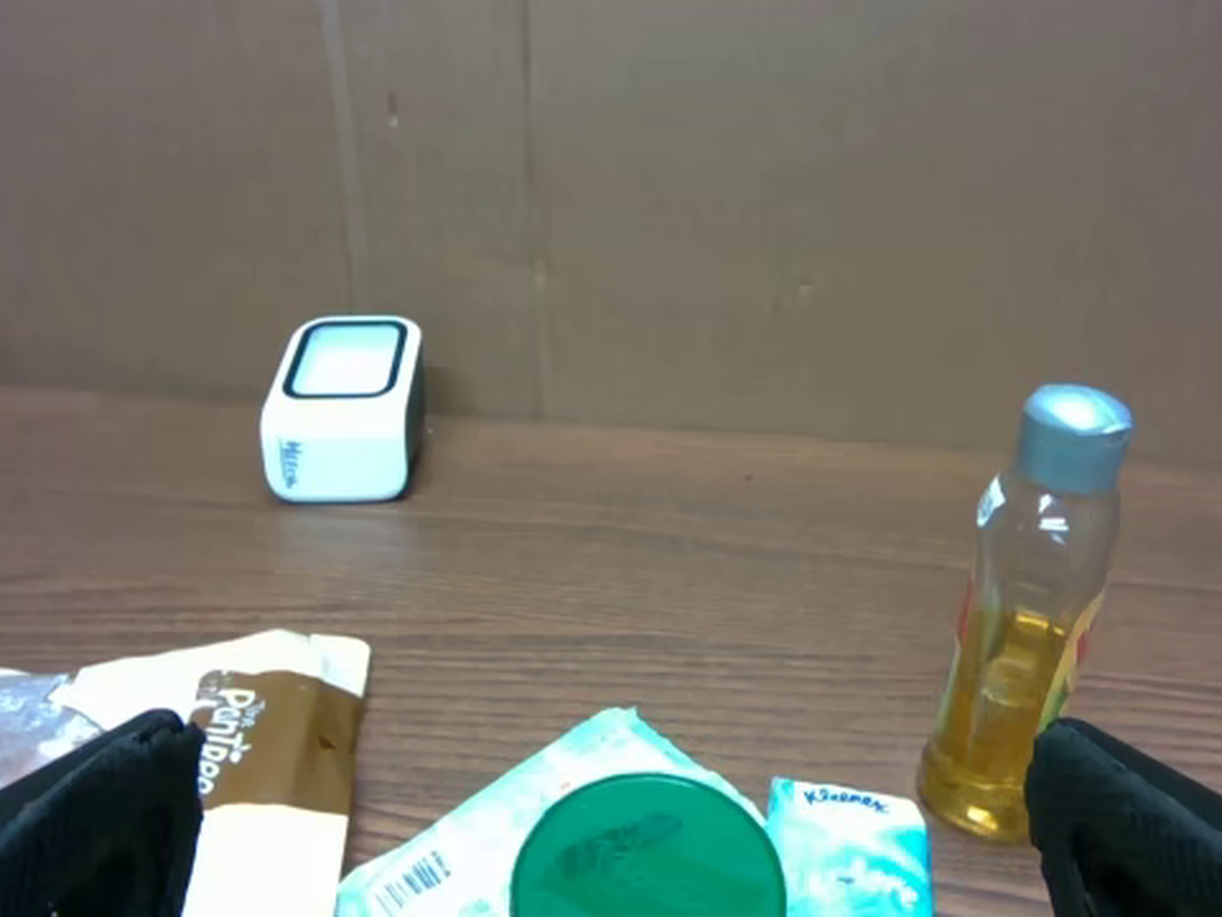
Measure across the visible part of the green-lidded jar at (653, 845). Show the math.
True size ~ 5.7 cm
Edge pixels: (523, 845), (772, 845)
Size in the image = 772 - 523 = 249 px
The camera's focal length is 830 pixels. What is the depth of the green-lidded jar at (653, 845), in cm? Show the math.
Depth = focal length * true size / size in the image = 830 * 5.7 / 249 = 19.0 cm
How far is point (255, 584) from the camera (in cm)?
44.7
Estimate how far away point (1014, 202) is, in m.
0.54
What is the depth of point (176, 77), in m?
0.59
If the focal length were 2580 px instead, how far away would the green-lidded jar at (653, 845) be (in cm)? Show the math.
Depth = focal length * true size / size in the image = 2580 * 5.7 / 249 = 59.1 cm
